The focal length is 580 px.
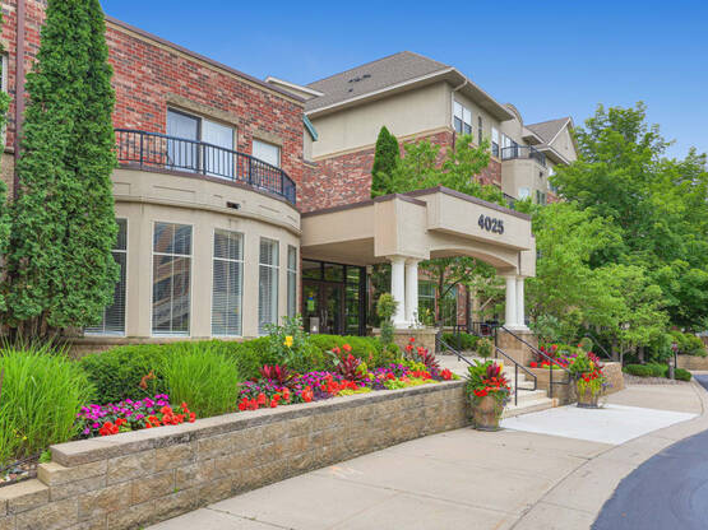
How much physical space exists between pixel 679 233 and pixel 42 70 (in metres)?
31.0

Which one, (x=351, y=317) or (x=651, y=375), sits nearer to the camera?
(x=351, y=317)

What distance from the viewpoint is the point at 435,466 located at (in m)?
7.41

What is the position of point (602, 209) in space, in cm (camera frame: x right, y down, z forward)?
(1310, -293, 3071)

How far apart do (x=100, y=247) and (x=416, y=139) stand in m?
19.3

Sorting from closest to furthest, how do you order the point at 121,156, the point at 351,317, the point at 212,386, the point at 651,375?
the point at 212,386, the point at 121,156, the point at 351,317, the point at 651,375

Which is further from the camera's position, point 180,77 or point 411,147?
point 411,147

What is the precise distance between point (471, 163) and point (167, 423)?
1701cm

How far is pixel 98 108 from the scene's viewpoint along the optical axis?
34.1ft

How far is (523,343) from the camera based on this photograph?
55.7 feet

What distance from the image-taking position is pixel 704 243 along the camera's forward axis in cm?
3052

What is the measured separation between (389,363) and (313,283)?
9408mm

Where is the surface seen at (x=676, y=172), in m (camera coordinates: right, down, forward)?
(17.29, -4.96, 31.34)

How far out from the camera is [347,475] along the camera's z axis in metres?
6.82

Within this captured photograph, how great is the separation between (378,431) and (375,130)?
22.4m

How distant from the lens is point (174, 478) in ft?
17.2

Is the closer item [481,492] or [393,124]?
[481,492]

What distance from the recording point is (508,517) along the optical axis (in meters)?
5.52

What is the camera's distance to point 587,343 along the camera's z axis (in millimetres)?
18082

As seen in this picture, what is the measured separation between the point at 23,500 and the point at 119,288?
7886 millimetres

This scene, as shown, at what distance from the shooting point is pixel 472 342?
20.9m

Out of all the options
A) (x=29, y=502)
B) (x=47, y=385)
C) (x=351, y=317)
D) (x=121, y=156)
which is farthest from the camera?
(x=351, y=317)

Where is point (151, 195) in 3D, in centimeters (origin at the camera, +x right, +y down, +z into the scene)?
(-413, -142, 1166)
